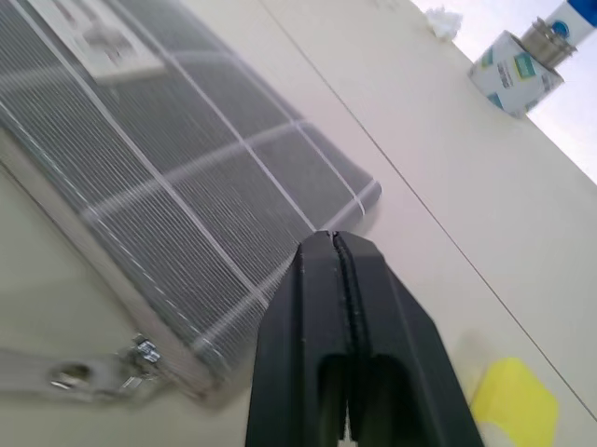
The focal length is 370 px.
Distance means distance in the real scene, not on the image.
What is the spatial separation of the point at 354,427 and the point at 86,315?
89 millimetres

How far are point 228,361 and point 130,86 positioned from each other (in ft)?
0.360

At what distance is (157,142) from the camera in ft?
0.437

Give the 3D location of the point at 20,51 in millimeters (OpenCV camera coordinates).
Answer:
(-97, -60, 129)

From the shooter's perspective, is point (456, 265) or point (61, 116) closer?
point (61, 116)

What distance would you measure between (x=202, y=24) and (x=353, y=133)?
0.402ft

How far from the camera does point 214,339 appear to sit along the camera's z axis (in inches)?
4.23

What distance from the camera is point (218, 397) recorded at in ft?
0.379

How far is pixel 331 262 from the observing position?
7.7 centimetres

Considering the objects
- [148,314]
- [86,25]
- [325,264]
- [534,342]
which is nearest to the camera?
[325,264]

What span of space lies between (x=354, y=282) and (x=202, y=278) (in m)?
0.059

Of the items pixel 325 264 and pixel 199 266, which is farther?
pixel 199 266

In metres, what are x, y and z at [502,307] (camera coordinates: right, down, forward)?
(0.125, 0.051, 0.220)

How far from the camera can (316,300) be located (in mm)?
66

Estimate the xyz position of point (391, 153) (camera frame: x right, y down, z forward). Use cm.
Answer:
(7.2, -5.2, 27.4)

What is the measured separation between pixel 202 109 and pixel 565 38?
42.0cm

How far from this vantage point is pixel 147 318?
0.107m

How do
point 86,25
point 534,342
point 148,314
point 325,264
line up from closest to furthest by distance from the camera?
point 325,264
point 148,314
point 86,25
point 534,342

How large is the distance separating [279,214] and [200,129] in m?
0.047

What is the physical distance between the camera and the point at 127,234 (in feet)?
0.363

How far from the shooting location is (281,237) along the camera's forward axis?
13.8cm

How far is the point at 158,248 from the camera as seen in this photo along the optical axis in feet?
0.369
